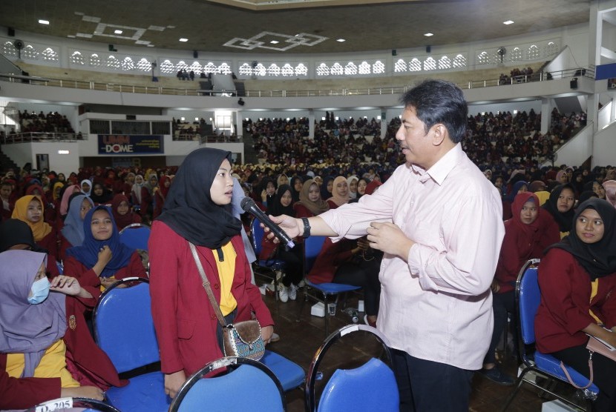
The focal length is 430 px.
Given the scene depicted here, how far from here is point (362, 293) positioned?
5.29m

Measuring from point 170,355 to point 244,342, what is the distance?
0.33 metres

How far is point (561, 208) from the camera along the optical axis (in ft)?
16.1

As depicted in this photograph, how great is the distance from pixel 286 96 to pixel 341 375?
26.0m

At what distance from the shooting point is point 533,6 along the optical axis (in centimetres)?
1859

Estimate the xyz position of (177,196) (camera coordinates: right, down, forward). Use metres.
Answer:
(-0.57, -0.04, 1.91)

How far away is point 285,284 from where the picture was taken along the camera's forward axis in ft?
16.6

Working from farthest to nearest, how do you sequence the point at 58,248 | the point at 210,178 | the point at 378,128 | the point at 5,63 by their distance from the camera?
1. the point at 378,128
2. the point at 5,63
3. the point at 58,248
4. the point at 210,178

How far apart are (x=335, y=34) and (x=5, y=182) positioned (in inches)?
803

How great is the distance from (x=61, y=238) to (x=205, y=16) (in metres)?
18.7

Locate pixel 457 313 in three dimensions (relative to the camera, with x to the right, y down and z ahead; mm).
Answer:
(542, 391, 1574)

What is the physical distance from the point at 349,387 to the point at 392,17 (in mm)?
21811

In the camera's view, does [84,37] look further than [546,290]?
Yes

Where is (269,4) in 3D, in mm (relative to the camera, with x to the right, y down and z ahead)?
(-1709, -8870, 19047)

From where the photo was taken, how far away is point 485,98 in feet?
70.0

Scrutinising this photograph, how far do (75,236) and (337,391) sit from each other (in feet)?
13.1

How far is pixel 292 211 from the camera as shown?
5.86 m

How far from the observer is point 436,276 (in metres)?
1.45

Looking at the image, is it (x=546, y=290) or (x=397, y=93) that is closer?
(x=546, y=290)

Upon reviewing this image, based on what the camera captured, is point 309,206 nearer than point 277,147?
Yes

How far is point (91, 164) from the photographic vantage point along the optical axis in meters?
22.9

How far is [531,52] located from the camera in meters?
23.9

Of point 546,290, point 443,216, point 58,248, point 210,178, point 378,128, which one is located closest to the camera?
point 443,216
